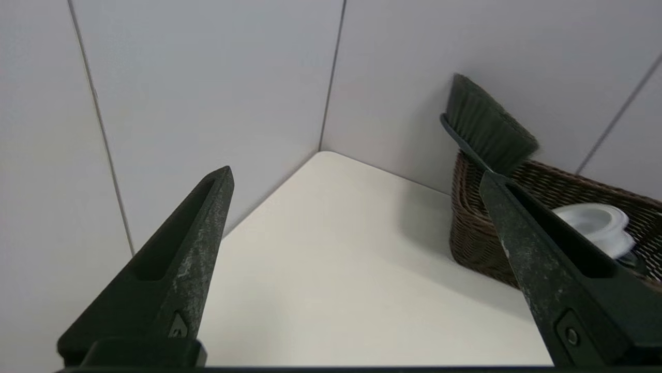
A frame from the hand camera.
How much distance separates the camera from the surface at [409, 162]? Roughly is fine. From the viewpoint of this photo, the surface at [409, 162] is 58 centimetres away.
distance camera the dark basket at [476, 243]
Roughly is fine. The z-distance from the camera to the dark basket at [476, 243] is 40 centimetres.
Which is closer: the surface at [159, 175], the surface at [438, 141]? Comparing the surface at [159, 175] and the surface at [438, 141], the smaller distance from the camera belongs to the surface at [159, 175].
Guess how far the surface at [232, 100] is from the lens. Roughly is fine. Looking through the camera, the surface at [232, 100] is about 34 centimetres away.
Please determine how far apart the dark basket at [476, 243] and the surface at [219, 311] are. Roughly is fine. Measured in 3D, the distance from the dark basket at [476, 243] to the surface at [219, 311] is 30 centimetres.
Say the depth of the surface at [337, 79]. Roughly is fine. The distance between the lens and the surface at [337, 79] is 56 centimetres.
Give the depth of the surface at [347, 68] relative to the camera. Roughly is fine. The surface at [347, 68] has a depth from the camera of 55 centimetres.
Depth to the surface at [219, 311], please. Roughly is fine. The camera's distance to the surface at [219, 311] comes out to 33 centimetres.
